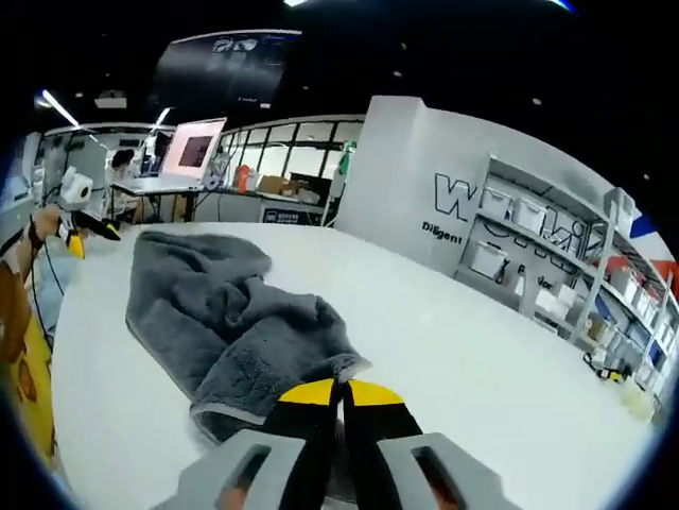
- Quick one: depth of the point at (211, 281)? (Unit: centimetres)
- About 26.6 cm from the camera.
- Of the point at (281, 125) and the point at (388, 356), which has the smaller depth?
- The point at (388, 356), by the look of it.
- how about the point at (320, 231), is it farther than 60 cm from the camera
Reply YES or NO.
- YES
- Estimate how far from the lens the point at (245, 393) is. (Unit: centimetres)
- 13.1 cm from the camera.
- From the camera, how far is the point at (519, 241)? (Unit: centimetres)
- 186.6 cm.
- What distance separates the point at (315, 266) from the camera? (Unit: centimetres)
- 56.8 cm, roughly.
